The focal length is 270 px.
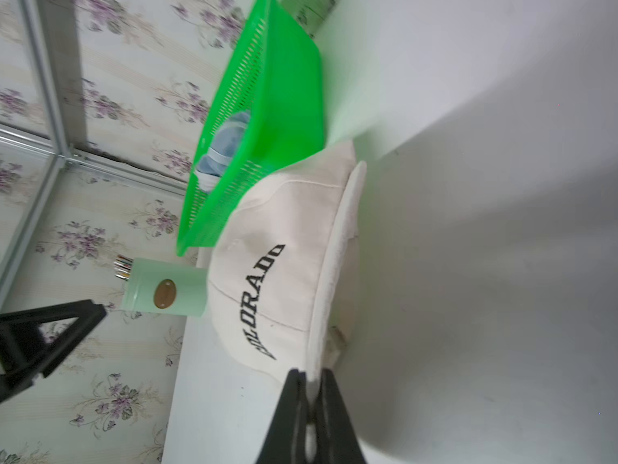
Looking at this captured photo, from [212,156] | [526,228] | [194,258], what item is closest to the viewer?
[526,228]

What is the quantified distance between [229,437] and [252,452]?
71mm

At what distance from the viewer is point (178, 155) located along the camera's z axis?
759 millimetres

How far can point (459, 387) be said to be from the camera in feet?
0.48

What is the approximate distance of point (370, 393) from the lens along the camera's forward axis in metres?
0.19

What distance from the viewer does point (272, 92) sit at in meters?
0.25

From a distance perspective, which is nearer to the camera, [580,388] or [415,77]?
[580,388]

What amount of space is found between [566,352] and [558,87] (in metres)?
0.12

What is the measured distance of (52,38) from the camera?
480mm

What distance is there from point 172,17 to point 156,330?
26.93 inches

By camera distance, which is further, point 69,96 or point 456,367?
point 69,96

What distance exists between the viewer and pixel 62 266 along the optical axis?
26.40 inches

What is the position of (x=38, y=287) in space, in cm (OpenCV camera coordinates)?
(-64.0, 12.1, 63.6)

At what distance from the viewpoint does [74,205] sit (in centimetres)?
71.5

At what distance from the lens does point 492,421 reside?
130 mm

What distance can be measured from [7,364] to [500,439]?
1.145ft

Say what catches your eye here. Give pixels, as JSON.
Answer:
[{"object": "cap", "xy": [275, 248]}]

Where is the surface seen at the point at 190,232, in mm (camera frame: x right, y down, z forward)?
(-171, 0, 392)
